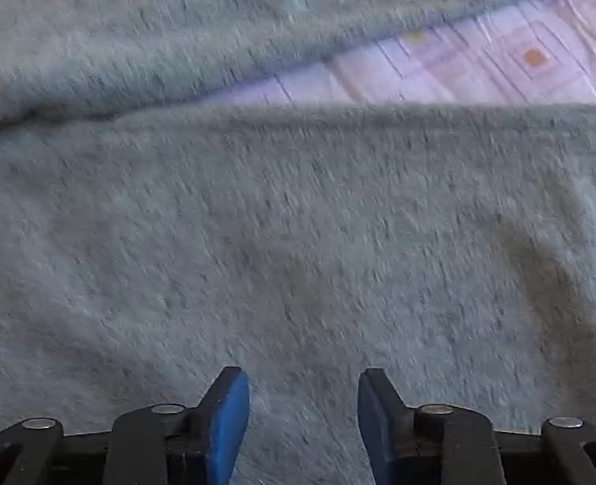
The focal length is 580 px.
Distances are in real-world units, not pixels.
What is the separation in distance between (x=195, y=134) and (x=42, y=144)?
0.233ft

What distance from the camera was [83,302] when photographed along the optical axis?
8.49 inches

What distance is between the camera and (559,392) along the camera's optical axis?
0.590 feet

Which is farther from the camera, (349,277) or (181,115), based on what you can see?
(181,115)

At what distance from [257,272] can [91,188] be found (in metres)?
0.08

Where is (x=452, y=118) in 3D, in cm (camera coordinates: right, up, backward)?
(6.0, 4.9, -22.2)

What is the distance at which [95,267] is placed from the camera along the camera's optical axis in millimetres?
221

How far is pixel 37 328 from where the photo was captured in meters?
0.21

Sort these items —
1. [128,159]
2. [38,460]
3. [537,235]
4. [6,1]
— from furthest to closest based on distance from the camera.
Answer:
1. [6,1]
2. [128,159]
3. [537,235]
4. [38,460]

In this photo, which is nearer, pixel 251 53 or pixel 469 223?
pixel 469 223

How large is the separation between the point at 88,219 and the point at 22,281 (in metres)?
0.04

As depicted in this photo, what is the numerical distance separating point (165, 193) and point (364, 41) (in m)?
0.11

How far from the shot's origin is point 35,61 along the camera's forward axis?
0.752ft

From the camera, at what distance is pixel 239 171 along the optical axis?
0.748 feet

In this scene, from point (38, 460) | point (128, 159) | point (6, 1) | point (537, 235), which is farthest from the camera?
point (6, 1)

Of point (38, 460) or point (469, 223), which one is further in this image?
point (469, 223)

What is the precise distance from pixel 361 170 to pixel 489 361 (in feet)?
0.28

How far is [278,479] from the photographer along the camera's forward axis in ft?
0.60

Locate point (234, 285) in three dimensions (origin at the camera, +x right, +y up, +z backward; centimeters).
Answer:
(-2.3, -1.5, -21.3)

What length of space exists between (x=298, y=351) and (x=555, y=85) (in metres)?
0.16

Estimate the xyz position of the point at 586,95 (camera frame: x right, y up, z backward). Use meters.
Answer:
(0.124, 0.064, -0.228)

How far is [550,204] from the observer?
0.21 meters

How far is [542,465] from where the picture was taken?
0.273 feet
